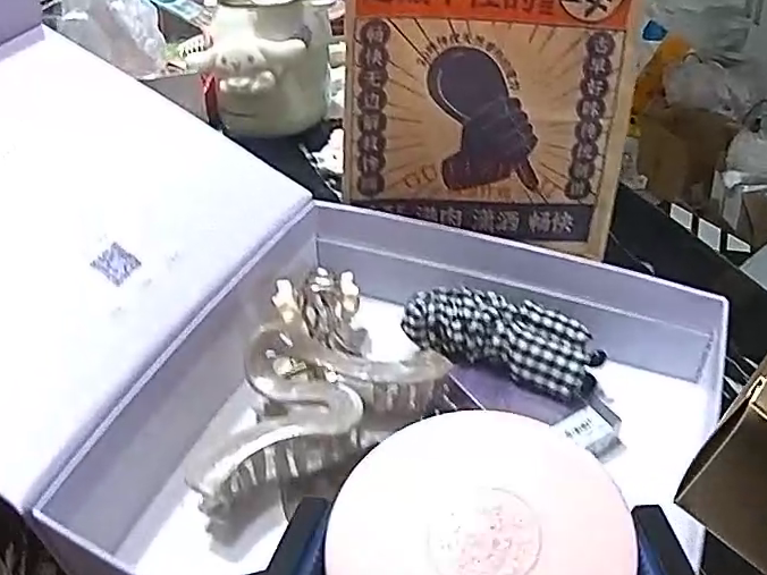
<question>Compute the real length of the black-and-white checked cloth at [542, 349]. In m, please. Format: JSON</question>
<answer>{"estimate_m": 0.091}</answer>
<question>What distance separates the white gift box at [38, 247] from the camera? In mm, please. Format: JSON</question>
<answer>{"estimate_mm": 264}</answer>
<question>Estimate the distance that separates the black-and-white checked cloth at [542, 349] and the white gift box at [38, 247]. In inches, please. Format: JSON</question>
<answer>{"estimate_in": 9.2}</answer>
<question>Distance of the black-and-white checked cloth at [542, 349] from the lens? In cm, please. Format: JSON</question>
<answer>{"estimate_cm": 31.2}</answer>
